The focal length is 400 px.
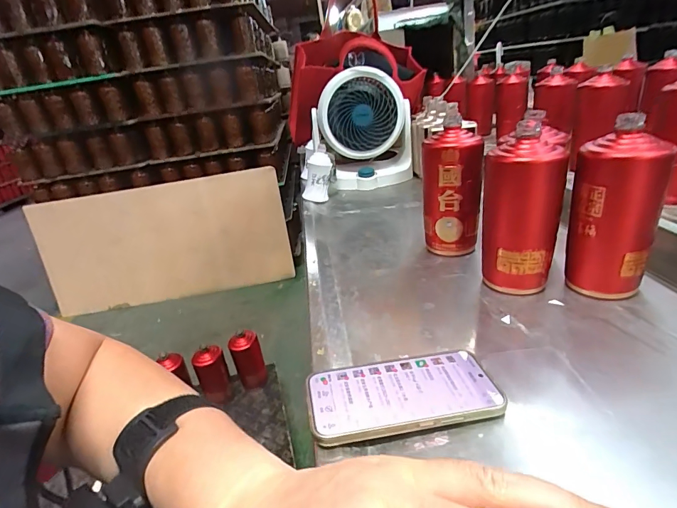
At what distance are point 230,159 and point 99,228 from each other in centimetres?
65.3

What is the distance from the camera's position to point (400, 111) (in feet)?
2.978

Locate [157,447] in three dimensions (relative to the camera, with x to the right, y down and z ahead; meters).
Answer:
(-0.105, 0.113, 0.231)

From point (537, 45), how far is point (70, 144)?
2543 millimetres

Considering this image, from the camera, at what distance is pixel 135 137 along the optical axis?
5.627ft

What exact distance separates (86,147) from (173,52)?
58.5cm

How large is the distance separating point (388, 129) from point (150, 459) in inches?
32.27

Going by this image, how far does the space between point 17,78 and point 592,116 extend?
1.992 m

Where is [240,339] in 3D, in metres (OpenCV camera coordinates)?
(-0.272, 0.236, 1.094)

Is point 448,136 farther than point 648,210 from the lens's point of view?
Yes

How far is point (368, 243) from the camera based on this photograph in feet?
2.173

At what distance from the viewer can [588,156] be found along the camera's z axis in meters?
0.419

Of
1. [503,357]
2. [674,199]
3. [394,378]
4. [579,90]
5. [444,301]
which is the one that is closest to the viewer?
[394,378]

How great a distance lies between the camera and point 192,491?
0.201 meters

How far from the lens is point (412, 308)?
18.57 inches

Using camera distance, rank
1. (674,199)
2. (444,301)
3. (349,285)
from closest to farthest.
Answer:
(444,301), (349,285), (674,199)

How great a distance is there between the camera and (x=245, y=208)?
1.747 m

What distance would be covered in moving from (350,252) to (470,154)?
227 millimetres

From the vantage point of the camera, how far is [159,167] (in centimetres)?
176.6

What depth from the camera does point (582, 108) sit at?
0.811 metres

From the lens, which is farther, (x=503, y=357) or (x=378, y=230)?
(x=378, y=230)

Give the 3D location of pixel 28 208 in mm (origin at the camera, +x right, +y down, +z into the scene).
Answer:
(-1375, -203, 1757)
